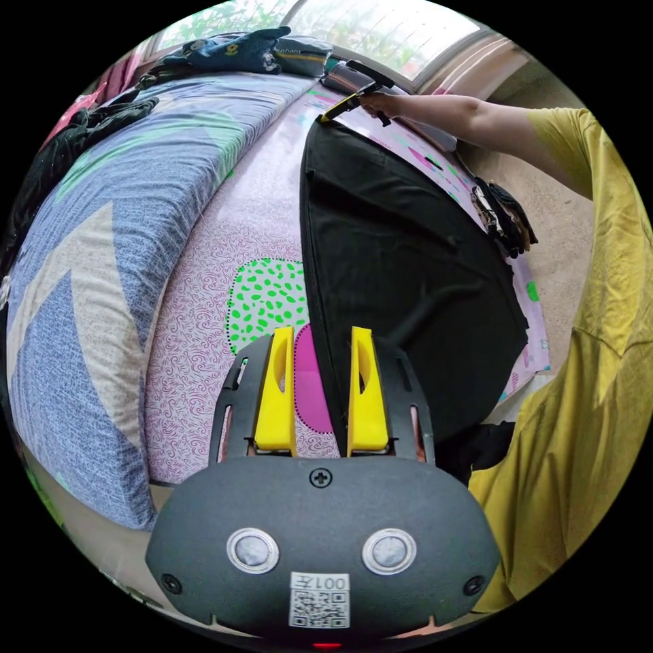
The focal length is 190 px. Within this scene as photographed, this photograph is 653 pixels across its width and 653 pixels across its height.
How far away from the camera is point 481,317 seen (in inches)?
17.39

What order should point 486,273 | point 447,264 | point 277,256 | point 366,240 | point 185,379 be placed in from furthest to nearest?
point 486,273, point 447,264, point 366,240, point 277,256, point 185,379

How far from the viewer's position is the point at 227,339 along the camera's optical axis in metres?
0.189

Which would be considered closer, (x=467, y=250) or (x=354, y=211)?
(x=354, y=211)

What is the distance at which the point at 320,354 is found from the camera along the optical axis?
0.226m

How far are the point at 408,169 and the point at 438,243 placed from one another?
13.91 inches

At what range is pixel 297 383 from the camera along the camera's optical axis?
209 millimetres

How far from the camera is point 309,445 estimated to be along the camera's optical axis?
197 millimetres

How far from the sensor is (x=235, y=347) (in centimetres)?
19.0

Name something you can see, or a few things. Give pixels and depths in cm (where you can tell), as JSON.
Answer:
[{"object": "pink patterned mat", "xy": [224, 298], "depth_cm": 19.6}, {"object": "yellow sleeve", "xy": [577, 381]}, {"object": "black vest dress", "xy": [401, 252], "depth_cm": 33.9}, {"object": "grey pillow", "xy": [303, 54]}]

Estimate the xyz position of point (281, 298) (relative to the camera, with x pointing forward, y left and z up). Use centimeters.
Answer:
(22.4, 5.7, 3.9)

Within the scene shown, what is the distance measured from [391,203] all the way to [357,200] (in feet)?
0.418

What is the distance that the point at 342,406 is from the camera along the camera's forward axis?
221mm

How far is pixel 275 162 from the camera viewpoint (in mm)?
276

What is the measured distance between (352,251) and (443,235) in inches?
14.21

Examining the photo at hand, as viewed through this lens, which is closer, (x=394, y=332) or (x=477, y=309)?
(x=394, y=332)

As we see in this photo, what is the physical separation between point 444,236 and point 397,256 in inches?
10.42

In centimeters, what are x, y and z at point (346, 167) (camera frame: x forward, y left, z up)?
(35.2, -4.1, 38.5)
